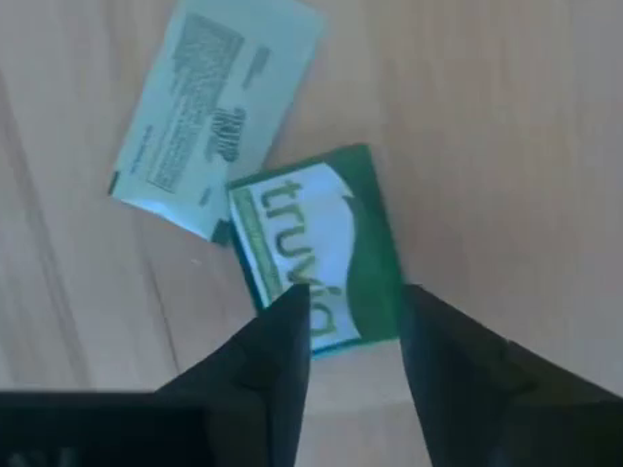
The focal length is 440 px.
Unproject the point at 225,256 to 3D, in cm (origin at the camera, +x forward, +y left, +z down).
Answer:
(12.1, 2.4, 0.6)

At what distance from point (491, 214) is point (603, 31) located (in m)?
0.051

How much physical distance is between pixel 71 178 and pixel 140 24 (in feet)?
0.148

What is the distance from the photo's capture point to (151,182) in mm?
119

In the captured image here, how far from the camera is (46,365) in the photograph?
0.431 ft

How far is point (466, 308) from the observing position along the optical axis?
119mm

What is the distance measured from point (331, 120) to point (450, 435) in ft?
0.252

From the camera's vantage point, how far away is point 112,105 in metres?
0.116

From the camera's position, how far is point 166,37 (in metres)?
0.112

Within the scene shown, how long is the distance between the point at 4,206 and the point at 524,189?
14.2 centimetres

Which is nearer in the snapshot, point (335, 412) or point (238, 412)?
point (238, 412)

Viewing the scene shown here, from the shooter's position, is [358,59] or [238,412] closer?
[238,412]

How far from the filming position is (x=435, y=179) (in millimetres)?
114

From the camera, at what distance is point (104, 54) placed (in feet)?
0.373

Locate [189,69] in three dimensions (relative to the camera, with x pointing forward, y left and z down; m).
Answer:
(0.113, 0.032, -0.042)

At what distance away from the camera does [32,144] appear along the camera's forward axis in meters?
0.119

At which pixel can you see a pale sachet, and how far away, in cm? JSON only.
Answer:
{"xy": [207, 109], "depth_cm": 11.4}

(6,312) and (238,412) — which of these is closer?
(238,412)

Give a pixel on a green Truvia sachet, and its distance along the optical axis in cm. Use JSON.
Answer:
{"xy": [315, 250], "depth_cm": 11.6}
